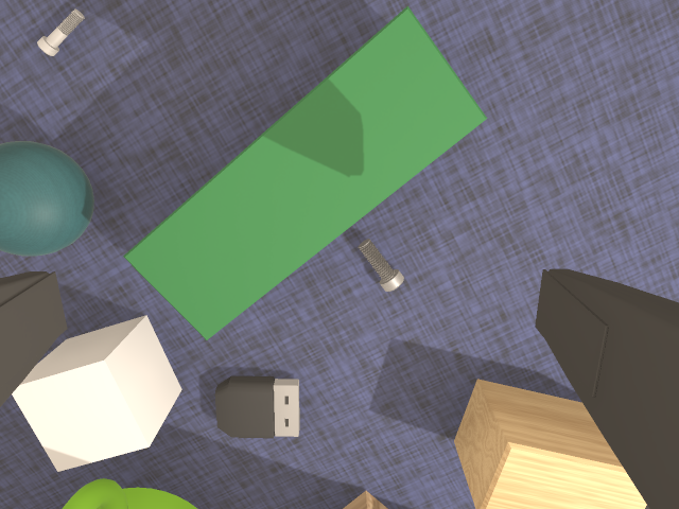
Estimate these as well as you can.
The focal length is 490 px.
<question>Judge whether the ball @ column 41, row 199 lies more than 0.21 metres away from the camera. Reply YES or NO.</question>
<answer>NO</answer>
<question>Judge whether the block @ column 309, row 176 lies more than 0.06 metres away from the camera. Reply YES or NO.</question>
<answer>YES</answer>
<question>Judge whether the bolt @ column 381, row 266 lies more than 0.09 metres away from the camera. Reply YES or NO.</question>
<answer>YES</answer>
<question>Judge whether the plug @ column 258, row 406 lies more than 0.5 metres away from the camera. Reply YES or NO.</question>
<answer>NO</answer>
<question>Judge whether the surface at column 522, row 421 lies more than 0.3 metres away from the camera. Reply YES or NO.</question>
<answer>NO</answer>
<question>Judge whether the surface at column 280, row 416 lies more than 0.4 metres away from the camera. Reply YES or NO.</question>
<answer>NO</answer>
